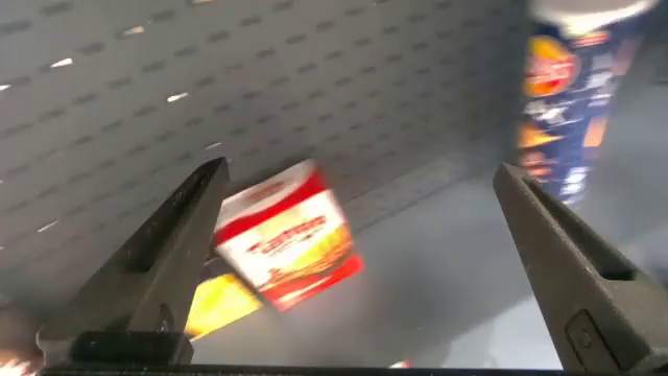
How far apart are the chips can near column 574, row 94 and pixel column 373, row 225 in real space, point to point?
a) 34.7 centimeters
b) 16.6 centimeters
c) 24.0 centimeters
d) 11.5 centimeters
c) 24.0 centimeters
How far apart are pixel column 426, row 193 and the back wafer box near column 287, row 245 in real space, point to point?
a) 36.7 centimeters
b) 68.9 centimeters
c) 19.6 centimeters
c) 19.6 centimeters
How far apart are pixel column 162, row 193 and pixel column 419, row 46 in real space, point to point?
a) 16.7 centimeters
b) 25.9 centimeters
b) 25.9 centimeters
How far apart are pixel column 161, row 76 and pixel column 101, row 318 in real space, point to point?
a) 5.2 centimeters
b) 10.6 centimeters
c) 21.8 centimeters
c) 21.8 centimeters
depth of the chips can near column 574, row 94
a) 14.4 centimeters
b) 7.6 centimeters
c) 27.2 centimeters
c) 27.2 centimeters
